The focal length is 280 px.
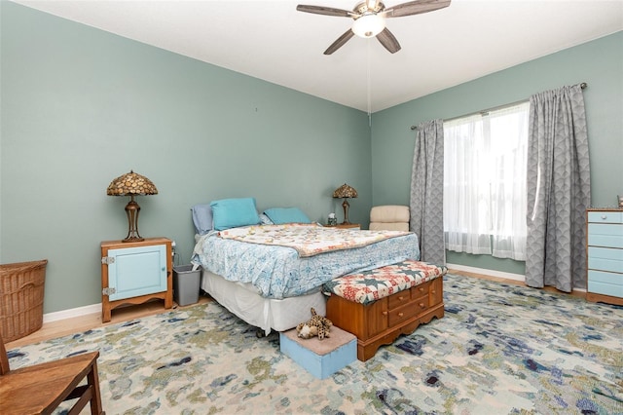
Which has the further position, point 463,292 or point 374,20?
point 463,292

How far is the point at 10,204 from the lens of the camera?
2.48 meters

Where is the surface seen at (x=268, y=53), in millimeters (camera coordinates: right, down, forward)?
(-521, -1854, 3389)

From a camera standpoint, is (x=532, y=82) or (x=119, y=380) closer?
(x=119, y=380)

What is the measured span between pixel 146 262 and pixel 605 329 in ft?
13.2

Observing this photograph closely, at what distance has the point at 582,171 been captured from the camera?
3.19 meters

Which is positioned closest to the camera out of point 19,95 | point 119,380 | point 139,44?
point 119,380

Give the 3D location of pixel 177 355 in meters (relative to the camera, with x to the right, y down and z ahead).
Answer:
(-0.93, 1.03, 1.96)

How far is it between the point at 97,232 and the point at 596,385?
4051 millimetres

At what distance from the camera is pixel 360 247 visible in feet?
7.93

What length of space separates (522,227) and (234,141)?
13.1 ft

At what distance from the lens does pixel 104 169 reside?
114 inches

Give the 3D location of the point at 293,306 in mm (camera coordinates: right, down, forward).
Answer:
(-128, 704, 2008)

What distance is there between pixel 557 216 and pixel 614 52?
6.09 ft

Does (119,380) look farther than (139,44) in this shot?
No

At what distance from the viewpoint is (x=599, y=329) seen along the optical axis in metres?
2.26

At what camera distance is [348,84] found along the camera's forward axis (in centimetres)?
434

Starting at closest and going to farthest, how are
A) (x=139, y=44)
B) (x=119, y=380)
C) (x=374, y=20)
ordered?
(x=119, y=380) → (x=374, y=20) → (x=139, y=44)

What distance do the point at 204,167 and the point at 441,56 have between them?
3.27 metres

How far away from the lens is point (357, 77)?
4.10 meters

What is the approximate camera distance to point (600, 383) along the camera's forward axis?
5.23ft

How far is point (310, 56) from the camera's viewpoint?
347 centimetres

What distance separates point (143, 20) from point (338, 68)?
2270 millimetres
